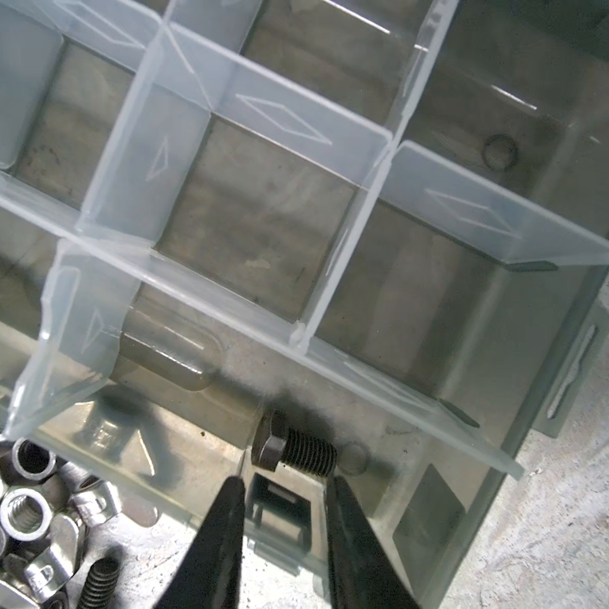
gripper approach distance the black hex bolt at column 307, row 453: 1.5 inches.
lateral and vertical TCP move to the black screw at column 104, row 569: Left by 3.1 inches, down by 3.3 inches.
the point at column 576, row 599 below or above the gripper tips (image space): Below.
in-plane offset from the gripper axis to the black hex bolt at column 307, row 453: Right by 0.5 inches, down by 1.1 inches.
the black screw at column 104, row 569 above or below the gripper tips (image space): Below.
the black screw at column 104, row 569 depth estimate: 6.1 inches.
